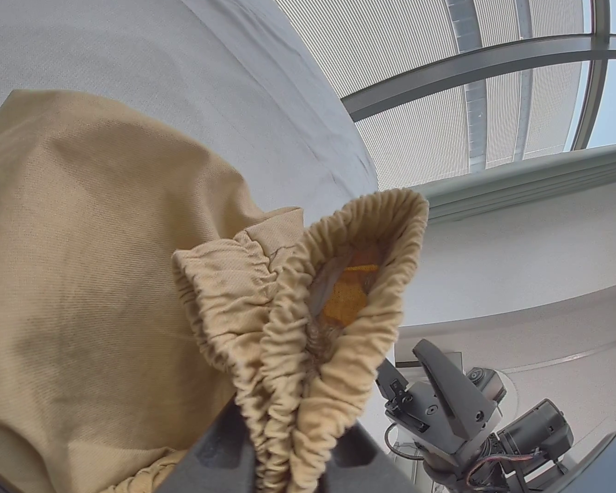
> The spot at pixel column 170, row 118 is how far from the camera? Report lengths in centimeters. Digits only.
19.5
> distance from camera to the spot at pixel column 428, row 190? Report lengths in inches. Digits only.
60.4
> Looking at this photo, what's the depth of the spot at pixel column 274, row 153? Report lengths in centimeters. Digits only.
36.1
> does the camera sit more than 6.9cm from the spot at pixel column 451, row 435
Yep.
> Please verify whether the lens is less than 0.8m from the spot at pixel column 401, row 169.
Nope.
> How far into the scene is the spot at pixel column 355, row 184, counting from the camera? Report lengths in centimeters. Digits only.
80.5
